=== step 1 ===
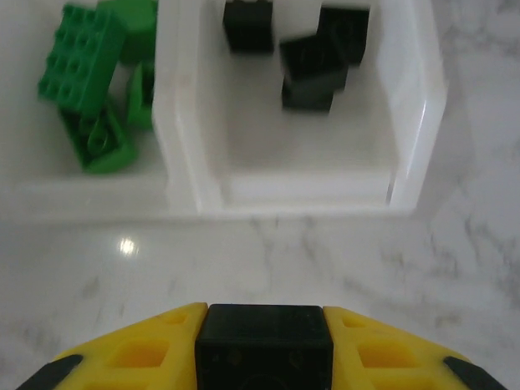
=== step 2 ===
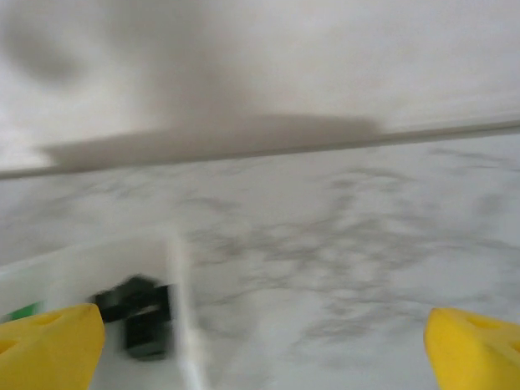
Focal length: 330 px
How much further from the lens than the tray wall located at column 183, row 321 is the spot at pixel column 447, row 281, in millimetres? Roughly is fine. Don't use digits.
seventy-four millimetres
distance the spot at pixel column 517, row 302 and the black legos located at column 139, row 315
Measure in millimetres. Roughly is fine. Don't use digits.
three hundred seventy millimetres
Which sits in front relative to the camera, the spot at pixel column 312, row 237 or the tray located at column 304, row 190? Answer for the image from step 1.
the tray located at column 304, row 190
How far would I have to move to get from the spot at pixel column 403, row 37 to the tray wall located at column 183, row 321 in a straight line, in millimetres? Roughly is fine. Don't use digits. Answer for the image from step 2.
three hundred eighty-one millimetres
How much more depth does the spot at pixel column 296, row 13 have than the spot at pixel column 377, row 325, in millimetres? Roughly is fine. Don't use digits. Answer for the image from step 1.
one hundred sixty-six millimetres
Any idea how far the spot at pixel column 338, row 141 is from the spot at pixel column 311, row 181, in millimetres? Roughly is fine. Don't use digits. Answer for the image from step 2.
ninety-seven millimetres
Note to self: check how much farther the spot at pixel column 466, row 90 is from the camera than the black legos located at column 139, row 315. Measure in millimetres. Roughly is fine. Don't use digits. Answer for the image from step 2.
one hundred twenty-nine millimetres
